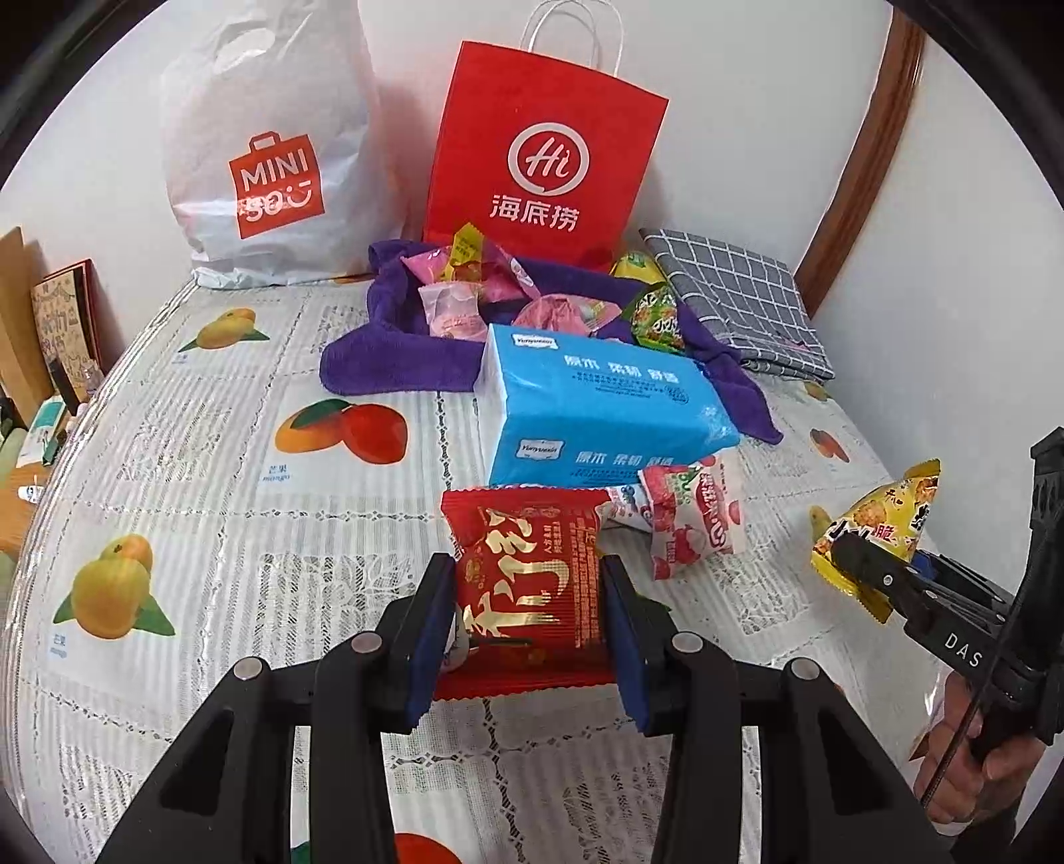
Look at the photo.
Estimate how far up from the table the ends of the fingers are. 5.8 centimetres.
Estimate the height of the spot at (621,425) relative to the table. 5.0 centimetres.
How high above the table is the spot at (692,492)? 3.3 centimetres.
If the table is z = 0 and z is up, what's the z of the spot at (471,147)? 15.0 centimetres.
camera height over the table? 17.4 centimetres.
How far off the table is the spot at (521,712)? 0.0 centimetres.
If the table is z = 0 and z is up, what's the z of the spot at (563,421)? 5.0 centimetres.
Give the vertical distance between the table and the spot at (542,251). 4.5 centimetres.
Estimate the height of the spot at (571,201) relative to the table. 11.1 centimetres.
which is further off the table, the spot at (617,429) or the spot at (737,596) The spot at (617,429).
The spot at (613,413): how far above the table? 5.5 centimetres.
